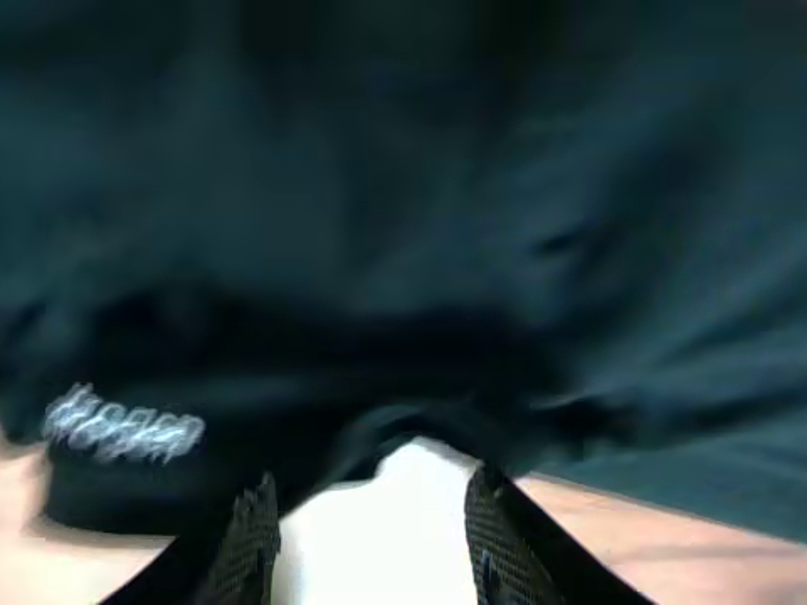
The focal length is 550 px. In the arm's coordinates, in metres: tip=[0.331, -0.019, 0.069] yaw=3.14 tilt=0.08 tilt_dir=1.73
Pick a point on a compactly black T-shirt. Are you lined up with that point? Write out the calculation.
Compactly black T-shirt: at (291, 232)
Going straight down, the gripper lands at: (366, 283)
Gap right in the image ~ -0.021 m
Gap up in the image ~ 0.017 m
Image right, in the arm's axes = (cos(yaw), sin(yaw)) = (cos(3.14), sin(3.14)) = (-1.000, 0.002)
Image up, in the arm's axes = (-sin(yaw), cos(yaw)) = (-0.002, -1.000)
Move = gap right * image right + gap up * image up = -0.021 * (-1.000, 0.002) + 0.017 * (-0.002, -1.000) = (0.021, -0.017) m
Goal = tip + move = (0.331, -0.019) + (0.021, -0.017) = (0.352, -0.036) m
Distance to move = sqrt(0.021**2 + (-0.017)**2) = 0.027 m
Lined up (within 0.02 m)? 0.027 >= 0.02, so no
